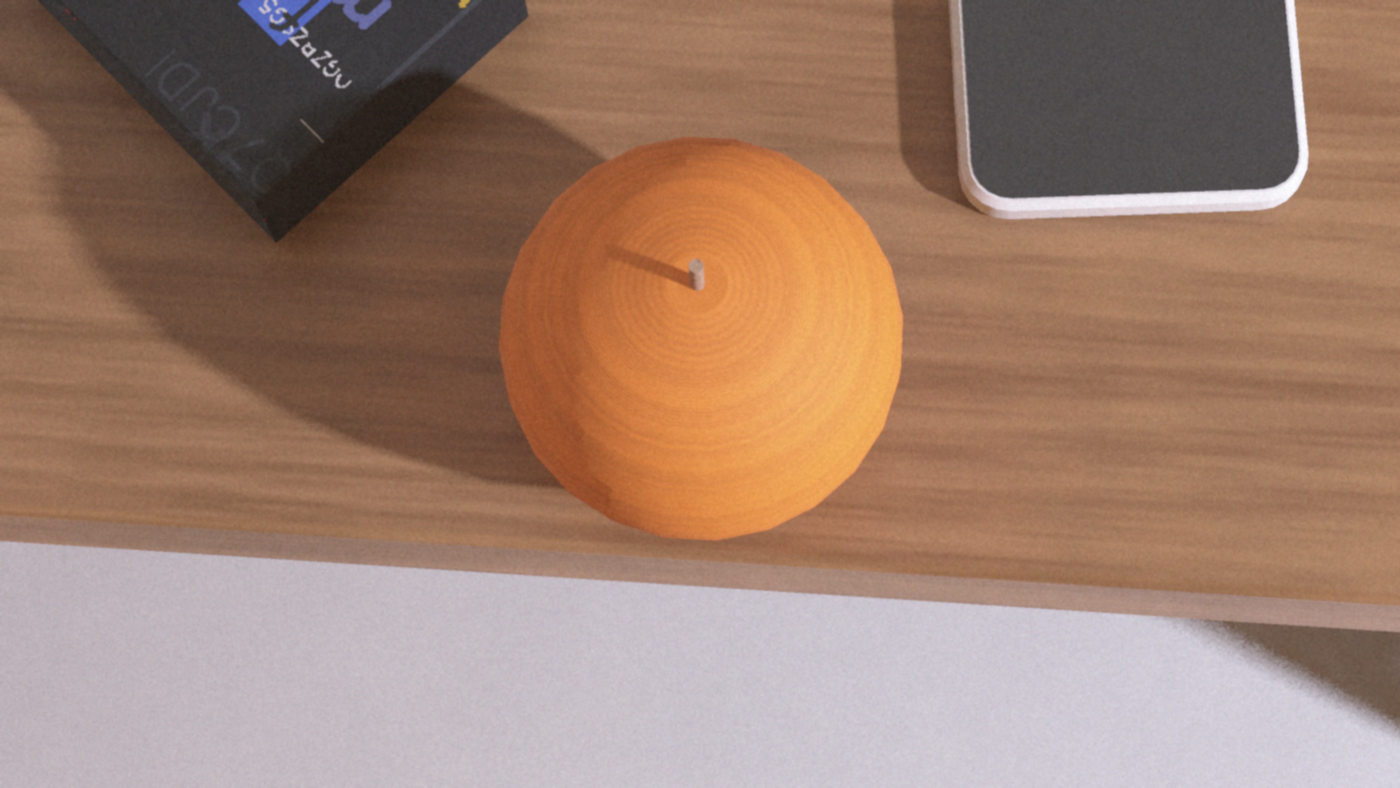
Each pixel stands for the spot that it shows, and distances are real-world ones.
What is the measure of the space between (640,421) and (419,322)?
8.5 centimetres

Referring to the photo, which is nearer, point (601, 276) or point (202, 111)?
point (601, 276)

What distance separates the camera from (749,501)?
19.53 inches

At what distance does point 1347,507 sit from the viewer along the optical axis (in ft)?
1.775

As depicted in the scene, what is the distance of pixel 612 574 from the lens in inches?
22.14

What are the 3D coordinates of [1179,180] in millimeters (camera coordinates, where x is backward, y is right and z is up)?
(-550, 94, 42)

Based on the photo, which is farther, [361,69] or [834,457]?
[361,69]

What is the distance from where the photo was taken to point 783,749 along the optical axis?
1.234m

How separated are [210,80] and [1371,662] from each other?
2.687 ft

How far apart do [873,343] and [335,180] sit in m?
0.124

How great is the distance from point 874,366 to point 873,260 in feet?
0.064

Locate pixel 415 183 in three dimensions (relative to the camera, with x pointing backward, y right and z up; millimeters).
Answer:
(-562, -57, 42)

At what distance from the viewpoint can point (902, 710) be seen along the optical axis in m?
1.238

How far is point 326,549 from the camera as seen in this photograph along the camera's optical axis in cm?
55.8

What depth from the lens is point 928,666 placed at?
1.242 metres

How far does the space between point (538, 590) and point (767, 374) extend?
2.562 feet

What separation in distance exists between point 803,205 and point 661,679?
30.13 inches

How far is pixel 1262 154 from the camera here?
551 millimetres

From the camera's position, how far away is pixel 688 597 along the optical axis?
49.32 inches

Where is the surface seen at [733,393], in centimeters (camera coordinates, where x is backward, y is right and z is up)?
(-48.3, 0.6, 0.0)
